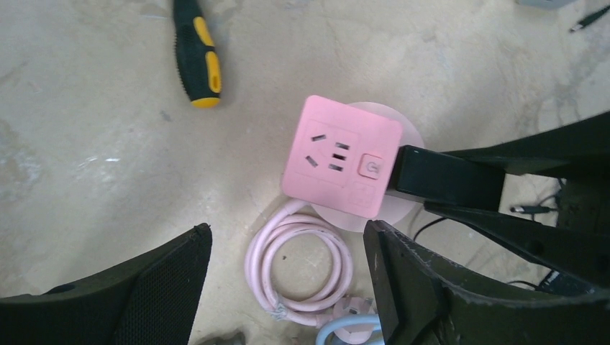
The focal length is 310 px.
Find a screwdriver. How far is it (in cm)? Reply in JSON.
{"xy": [198, 64], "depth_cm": 21.2}
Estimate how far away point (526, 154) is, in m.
0.166
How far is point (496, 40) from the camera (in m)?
0.273
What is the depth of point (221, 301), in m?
0.264
